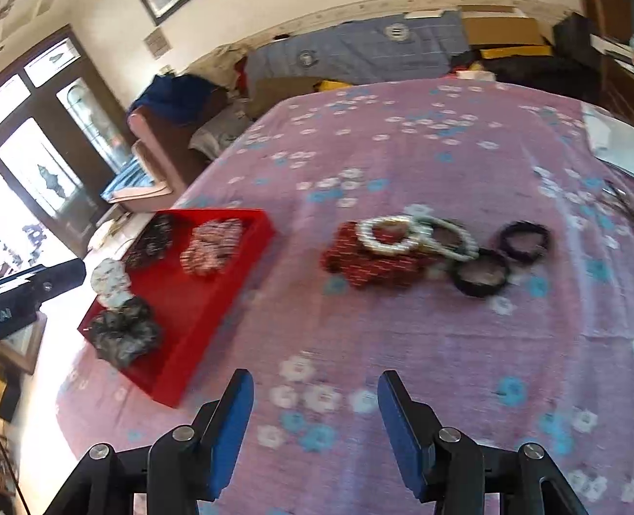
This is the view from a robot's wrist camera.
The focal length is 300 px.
Which one's further back, point 73,272 or point 423,470?
point 73,272

Which one's further back, point 70,213 or point 532,183?
point 70,213

Are the camera and point 420,229 separated by more than 20 centimeters?
Yep

